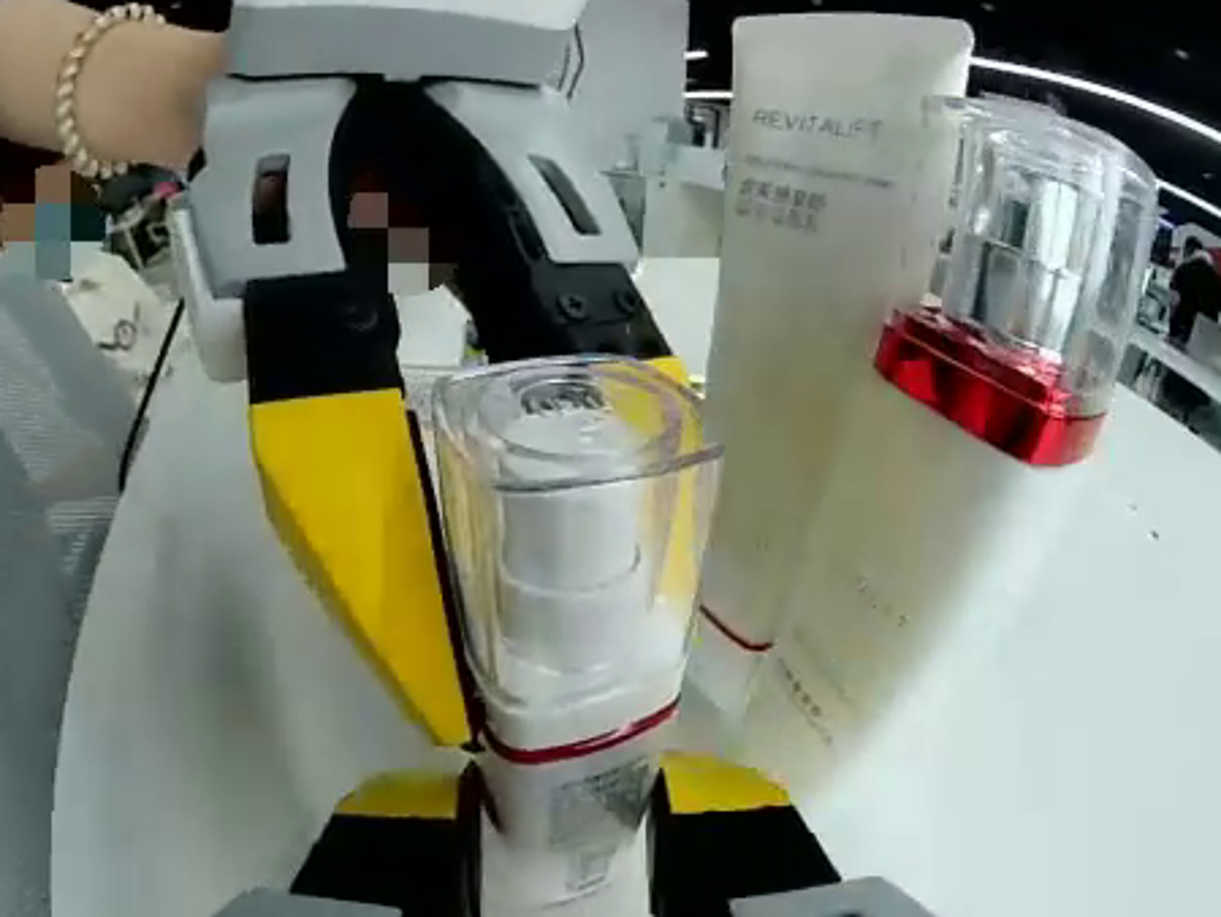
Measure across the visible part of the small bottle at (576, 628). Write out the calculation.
Physical span ~ 2.8 cm
Edge pixels: (465, 639), (689, 617)
Span in the image = sqrt((689 - 465)**2 + (639 - 617)**2) = 225 px
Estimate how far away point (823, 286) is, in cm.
9.9
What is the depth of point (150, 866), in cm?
10.8
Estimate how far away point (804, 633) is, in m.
0.111
